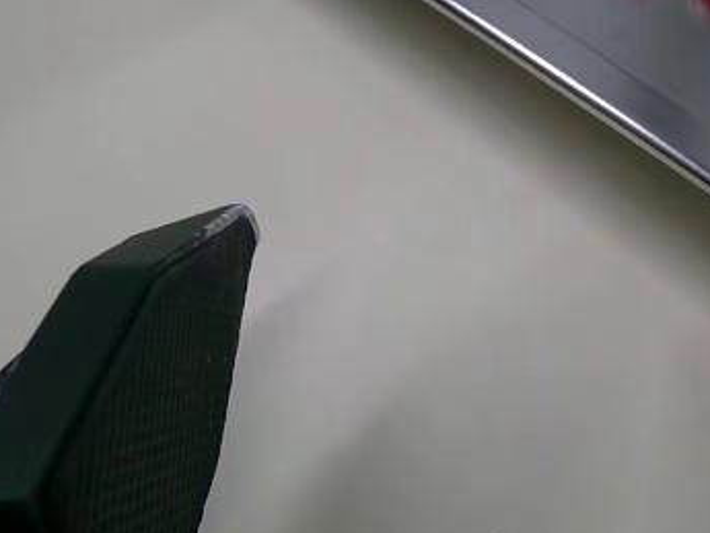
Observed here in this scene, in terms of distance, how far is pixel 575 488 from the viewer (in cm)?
12.1

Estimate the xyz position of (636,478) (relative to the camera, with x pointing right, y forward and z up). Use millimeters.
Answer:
(43, 121, -32)

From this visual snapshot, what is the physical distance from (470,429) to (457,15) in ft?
0.251

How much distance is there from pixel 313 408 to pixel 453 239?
4.0 cm

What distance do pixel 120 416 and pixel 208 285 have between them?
23mm

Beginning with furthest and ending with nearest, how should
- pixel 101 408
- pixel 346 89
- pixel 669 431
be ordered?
pixel 346 89 → pixel 669 431 → pixel 101 408

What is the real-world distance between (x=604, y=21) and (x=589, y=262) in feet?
0.225

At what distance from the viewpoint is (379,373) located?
0.134 meters

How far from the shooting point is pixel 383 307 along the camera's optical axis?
141mm

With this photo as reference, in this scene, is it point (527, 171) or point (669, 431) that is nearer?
point (669, 431)

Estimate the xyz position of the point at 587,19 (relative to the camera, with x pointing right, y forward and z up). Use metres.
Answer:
(0.054, 0.178, 0.058)

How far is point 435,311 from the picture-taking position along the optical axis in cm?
14.0

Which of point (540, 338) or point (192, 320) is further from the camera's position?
point (540, 338)

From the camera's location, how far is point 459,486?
12.3 centimetres

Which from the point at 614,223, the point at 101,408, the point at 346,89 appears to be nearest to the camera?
the point at 101,408

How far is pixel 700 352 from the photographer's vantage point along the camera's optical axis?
0.130m

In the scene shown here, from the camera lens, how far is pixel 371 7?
18.6cm

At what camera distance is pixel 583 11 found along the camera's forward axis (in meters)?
0.181

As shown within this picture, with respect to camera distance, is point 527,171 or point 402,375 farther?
point 527,171

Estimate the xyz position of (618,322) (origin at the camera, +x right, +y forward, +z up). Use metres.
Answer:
(0.045, 0.135, -0.010)

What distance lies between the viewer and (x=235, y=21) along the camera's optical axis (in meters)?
0.186

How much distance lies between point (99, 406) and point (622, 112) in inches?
3.87
